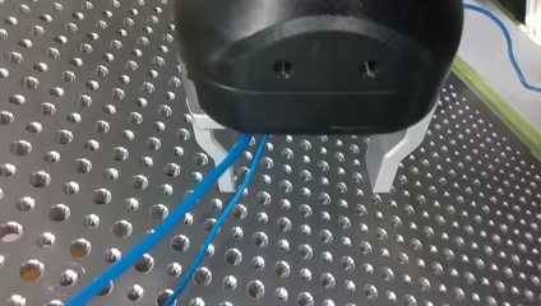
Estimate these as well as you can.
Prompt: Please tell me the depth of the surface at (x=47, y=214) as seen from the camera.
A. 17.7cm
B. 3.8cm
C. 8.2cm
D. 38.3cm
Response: A

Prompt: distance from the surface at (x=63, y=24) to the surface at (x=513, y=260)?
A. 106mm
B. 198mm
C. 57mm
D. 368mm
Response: D

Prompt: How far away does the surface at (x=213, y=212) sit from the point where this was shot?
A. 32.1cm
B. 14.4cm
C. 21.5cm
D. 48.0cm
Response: C

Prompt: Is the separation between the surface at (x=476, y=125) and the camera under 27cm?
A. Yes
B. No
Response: B

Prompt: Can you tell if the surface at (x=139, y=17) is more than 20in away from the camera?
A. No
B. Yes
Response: A

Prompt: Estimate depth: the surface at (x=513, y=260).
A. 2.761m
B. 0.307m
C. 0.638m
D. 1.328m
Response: B

